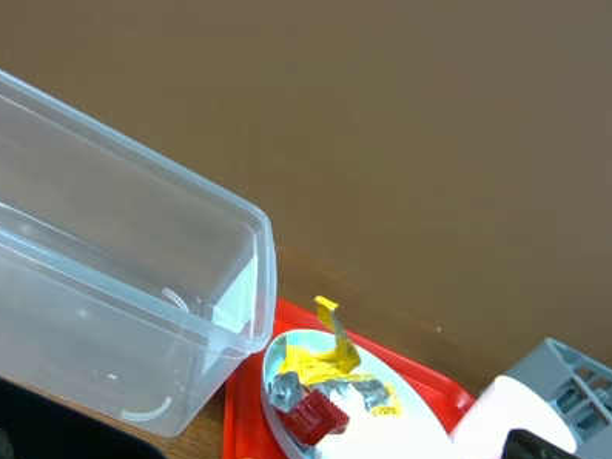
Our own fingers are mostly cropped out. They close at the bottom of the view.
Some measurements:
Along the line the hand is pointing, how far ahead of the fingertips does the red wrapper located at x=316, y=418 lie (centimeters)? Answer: Approx. 18.1 centimeters.
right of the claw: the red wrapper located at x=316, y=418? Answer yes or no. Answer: Yes.
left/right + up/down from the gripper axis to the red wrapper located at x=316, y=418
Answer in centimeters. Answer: Right by 3.6 centimeters and down by 15.2 centimeters.
